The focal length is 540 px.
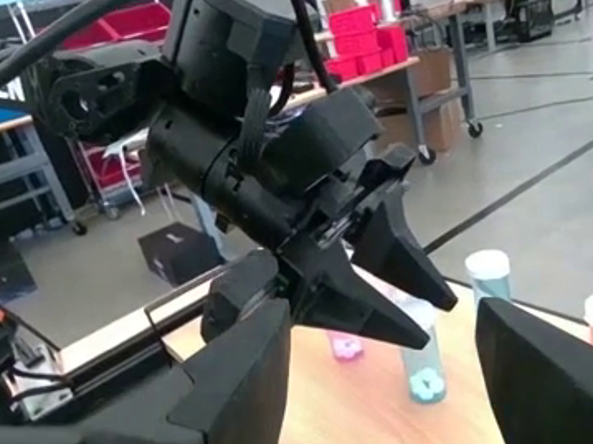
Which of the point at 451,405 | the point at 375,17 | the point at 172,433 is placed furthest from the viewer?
the point at 375,17

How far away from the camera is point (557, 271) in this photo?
2.21m

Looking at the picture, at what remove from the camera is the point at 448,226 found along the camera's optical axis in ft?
9.29

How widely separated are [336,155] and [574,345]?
202mm

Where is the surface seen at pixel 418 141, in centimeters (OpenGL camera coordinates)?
(84.9, 55.7, -364.1)

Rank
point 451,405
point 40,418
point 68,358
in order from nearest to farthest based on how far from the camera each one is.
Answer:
point 451,405
point 40,418
point 68,358

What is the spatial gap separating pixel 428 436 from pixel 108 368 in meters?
0.53

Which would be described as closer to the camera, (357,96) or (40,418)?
(357,96)

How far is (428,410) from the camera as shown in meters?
0.31

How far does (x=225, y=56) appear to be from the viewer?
0.947 feet

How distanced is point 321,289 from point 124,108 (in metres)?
0.16

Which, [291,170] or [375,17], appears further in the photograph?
[375,17]

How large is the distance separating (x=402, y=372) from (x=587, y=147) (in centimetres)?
351.1

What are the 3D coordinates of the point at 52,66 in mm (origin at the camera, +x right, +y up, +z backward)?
(-145, 93, -328)

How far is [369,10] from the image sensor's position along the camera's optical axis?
118.93 inches

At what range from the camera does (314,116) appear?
0.879 feet

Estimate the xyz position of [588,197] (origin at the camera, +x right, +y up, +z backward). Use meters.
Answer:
(1.545, 0.131, -2.711)

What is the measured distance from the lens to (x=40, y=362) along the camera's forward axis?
760 millimetres

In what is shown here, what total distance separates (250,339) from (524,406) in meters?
0.04

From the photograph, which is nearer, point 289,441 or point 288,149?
point 288,149

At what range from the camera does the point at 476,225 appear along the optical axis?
278.4 centimetres

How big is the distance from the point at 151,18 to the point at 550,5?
4.37 metres

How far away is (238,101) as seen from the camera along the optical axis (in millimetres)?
303
